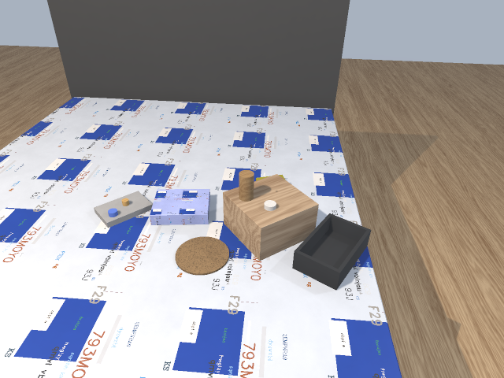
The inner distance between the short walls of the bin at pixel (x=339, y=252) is 126 millimeters.
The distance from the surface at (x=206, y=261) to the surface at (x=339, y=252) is 249 millimeters.
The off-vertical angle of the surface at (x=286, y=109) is 88 degrees.
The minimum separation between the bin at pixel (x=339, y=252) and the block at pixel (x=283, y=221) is 11 millimeters.
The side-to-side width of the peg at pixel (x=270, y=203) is 22 millimeters.
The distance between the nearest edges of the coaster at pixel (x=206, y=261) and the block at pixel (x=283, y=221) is 32 millimeters.
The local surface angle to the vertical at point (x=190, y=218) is 2 degrees.
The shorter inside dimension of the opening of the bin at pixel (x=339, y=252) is 74 millimeters.
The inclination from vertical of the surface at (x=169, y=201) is 90 degrees.
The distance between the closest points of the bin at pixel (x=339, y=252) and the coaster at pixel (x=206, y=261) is 118 millimeters.
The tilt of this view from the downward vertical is 57 degrees.
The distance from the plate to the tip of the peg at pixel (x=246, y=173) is 53 millimeters.
